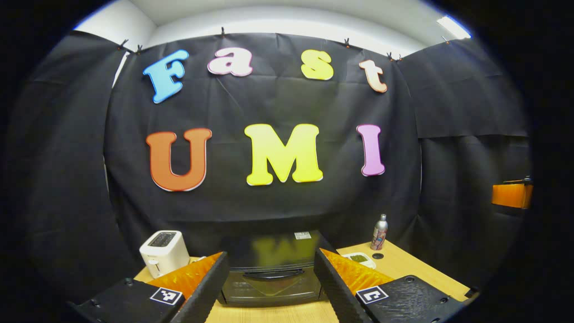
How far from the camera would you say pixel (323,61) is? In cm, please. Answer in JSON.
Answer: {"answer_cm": 81.9}
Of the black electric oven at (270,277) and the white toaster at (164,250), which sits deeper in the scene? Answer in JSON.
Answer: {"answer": "white toaster"}
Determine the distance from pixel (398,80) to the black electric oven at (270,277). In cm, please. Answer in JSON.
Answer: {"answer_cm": 128.1}
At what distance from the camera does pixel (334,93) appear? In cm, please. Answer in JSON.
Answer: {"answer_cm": 82.0}
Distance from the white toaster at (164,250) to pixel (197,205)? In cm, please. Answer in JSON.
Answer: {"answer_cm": 27.8}
